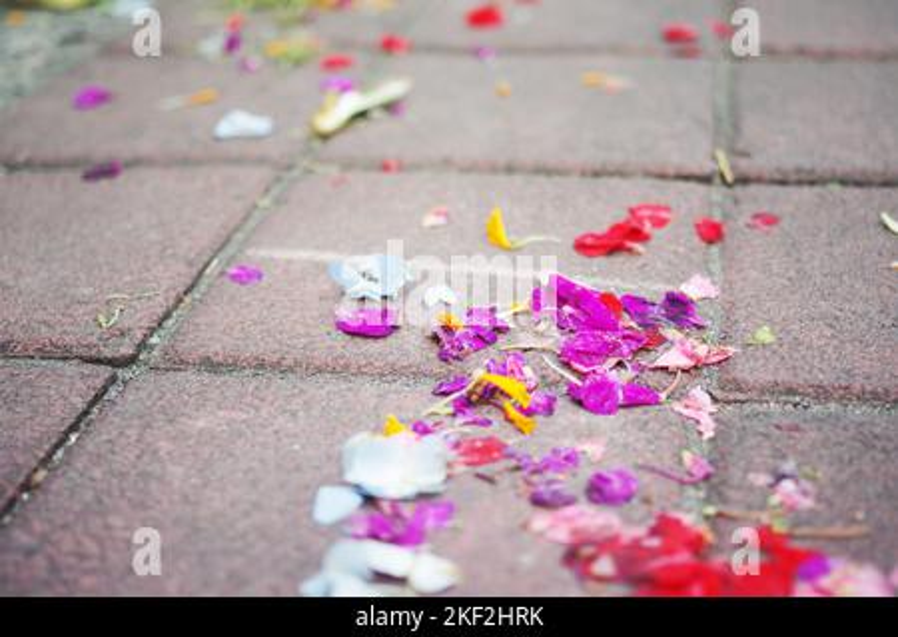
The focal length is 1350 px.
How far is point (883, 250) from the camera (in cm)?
74.7
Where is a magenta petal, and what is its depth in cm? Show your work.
Location: (366, 322)
Edge pixels: (336, 320), (396, 322)
Apparent span = sqrt((396 - 336)**2 + (322 - 320)**2) = 60 px
Real span ~ 3.1 cm
Distance from the camera = focal length * real span / apparent span = 1350 * 3.1 / 60 = 69.8 cm
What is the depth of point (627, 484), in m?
0.59
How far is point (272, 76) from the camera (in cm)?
102.0
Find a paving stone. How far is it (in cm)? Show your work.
Location: (398, 212)
Edge pixels: (178, 332), (705, 200)
Apparent span = sqrt((705 - 178)**2 + (332 - 200)**2) = 543 px
Real span ~ 30.9 cm
Distance from the camera = focal length * real span / apparent span = 1350 * 30.9 / 543 = 76.8 cm
